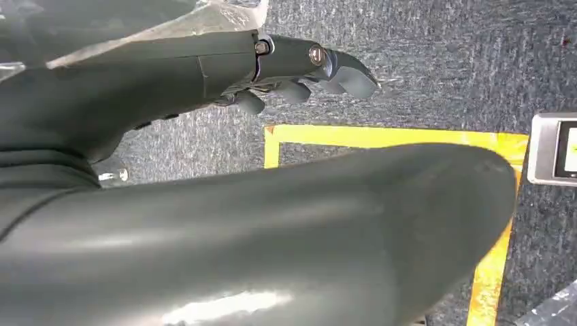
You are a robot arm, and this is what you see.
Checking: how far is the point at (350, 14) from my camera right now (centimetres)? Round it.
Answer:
59 cm
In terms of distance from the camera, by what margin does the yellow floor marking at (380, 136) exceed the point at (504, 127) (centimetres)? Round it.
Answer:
11 cm
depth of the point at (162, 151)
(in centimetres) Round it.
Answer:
96 cm
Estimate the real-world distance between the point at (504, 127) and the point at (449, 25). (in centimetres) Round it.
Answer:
20 cm
